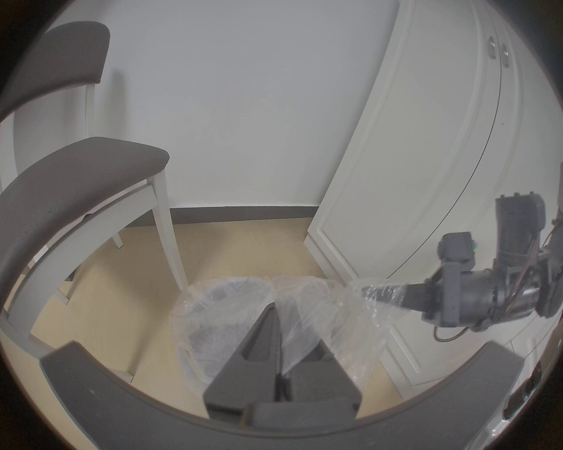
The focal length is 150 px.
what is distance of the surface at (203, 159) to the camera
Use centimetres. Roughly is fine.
53 cm

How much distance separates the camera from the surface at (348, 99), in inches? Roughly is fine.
22 in

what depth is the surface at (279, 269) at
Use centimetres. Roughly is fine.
63 cm

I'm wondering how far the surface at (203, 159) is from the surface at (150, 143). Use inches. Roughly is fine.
8 in

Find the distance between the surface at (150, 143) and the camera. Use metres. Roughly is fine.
0.39 m

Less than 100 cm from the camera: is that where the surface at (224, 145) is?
yep

